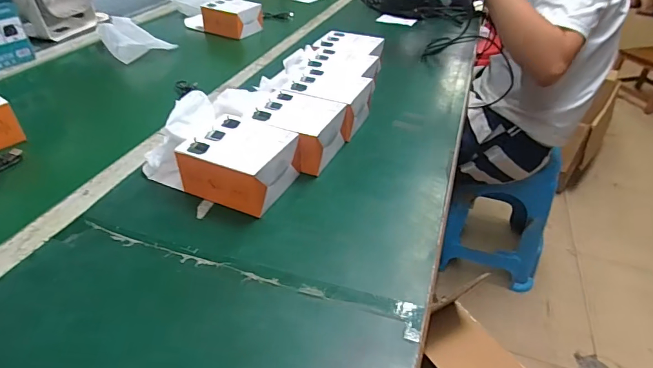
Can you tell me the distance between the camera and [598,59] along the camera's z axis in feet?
3.11

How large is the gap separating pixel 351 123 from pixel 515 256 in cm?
101.3

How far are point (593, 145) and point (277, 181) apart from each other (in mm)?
2079

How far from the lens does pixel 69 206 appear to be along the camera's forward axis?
19.04 inches

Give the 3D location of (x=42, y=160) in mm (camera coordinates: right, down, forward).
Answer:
(-597, -50, 863)

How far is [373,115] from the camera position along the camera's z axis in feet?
2.27

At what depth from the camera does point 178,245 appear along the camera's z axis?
439 mm

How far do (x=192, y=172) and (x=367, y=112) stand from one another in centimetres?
30.4

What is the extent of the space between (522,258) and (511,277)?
0.261ft

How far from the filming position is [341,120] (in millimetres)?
567

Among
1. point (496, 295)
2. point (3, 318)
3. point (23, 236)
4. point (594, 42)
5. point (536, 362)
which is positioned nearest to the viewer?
point (3, 318)

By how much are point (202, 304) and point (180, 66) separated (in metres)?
0.71

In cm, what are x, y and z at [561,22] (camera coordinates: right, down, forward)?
(46.5, -32.0, 81.0)

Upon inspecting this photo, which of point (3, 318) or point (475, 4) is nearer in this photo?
point (3, 318)

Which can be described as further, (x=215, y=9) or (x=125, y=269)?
(x=215, y=9)

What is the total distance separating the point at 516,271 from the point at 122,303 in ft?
4.23

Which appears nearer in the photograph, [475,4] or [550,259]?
[475,4]

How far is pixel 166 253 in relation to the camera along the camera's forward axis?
1.394 ft

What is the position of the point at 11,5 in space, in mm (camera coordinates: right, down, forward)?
(-593, -336, 770)

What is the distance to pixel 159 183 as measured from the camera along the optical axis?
528mm

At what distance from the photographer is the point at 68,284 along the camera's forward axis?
0.39m

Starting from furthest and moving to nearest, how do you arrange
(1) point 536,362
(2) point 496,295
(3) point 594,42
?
(2) point 496,295
(1) point 536,362
(3) point 594,42

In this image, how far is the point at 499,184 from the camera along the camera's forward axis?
118.5 cm
